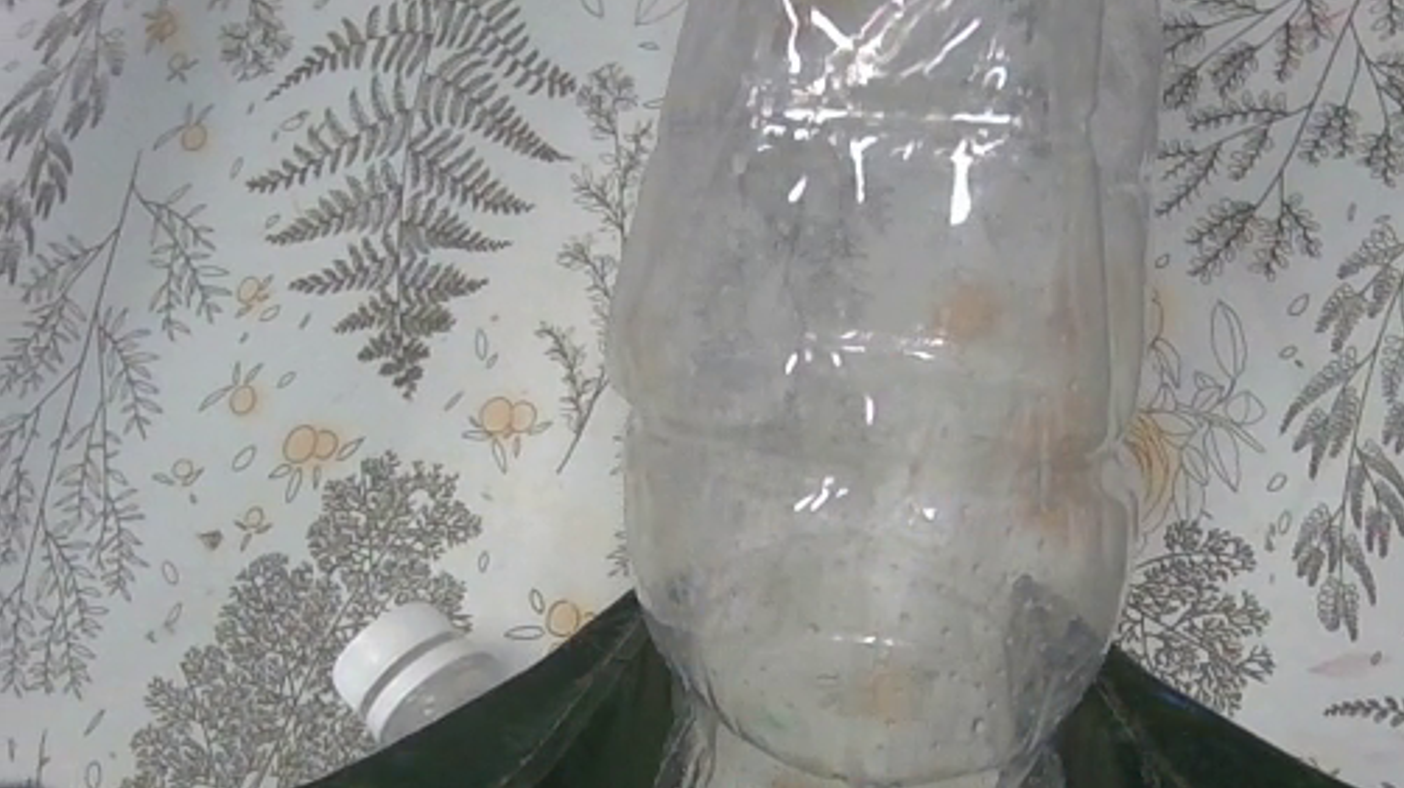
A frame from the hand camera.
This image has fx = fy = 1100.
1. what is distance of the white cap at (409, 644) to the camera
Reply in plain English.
Seen from the camera, the white cap at (409, 644) lies at a depth of 10.0 inches.
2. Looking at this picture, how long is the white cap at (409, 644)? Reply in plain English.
The estimate for the length of the white cap at (409, 644) is 1.1 inches.
